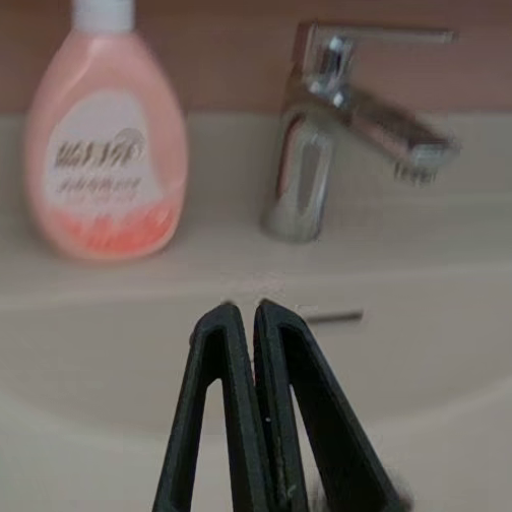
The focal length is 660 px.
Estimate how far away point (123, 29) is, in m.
0.400
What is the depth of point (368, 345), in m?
0.521
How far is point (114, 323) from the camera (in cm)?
45.7
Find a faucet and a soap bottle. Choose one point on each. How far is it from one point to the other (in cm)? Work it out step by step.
Faucet: pixel (325, 105), depth ≈ 45.3 cm
Soap bottle: pixel (104, 125), depth ≈ 41.9 cm
Offset in the image plane ≈ 15.0 cm
Depth offset = 45.3 - 41.9 = 3.4 cm
Distance = √(offset in the image plane² + depth offset²) = √(15.0² + 3.4²) = 15.4 cm
